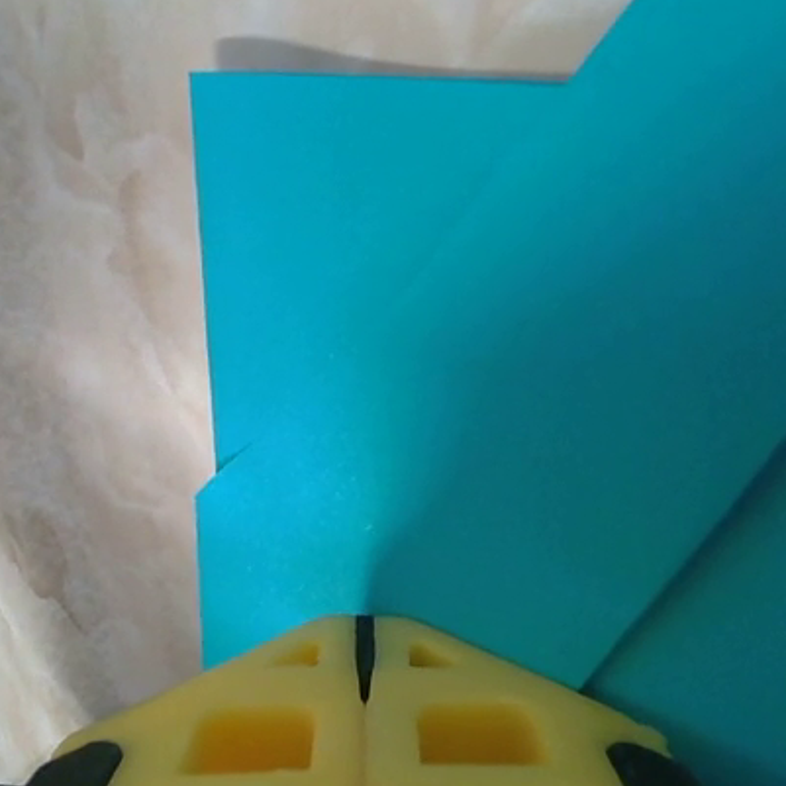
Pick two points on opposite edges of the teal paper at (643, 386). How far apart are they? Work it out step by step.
True size ~ 3.2 cm
Endpoints: (459, 222), (748, 479)
Size in pixels = sqrt((748 - 459)**2 + (479 - 222)**2) = 387 px
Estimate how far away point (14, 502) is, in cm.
19.3
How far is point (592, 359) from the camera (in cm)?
6.5
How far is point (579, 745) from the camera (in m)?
0.063
